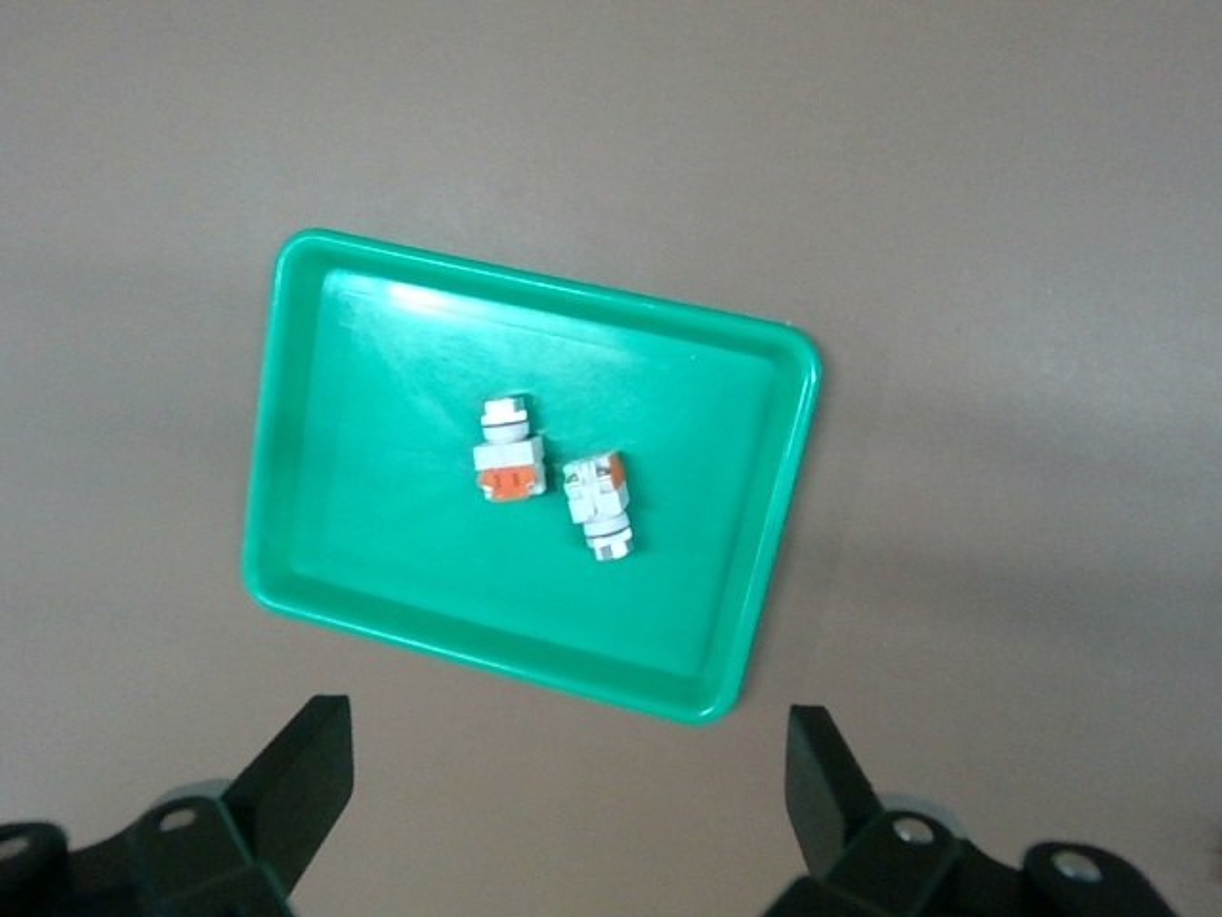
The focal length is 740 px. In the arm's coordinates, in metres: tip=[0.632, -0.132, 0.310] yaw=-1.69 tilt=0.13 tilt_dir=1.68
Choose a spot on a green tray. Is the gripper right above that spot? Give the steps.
Green tray: at (375, 539)
Spot straight below the gripper: (664, 505)
Offset right in the image ≈ -0.197 m
Offset up in the image ≈ -0.025 m
Image right, in the arm's axes = (cos(yaw), sin(yaw)) = (cos(-1.69), sin(-1.69)) = (-0.119, -0.993)
Image up, in the arm's axes = (-sin(yaw), cos(yaw)) = (0.993, -0.119)
Move = offset right * image right + offset up * image up = -0.197 * (-0.119, -0.993) + (-0.025) * (0.993, -0.119) = (-0.001, 0.199) m
Target = tip + move = (0.632, -0.132) + (-0.001, 0.199) = (0.631, 0.067) m
Distance to move = sqrt((-0.001)^2 + 0.199^2) = 0.199 m
Lined up (within 0.02 m)? 0.199 >= 0.02, so no
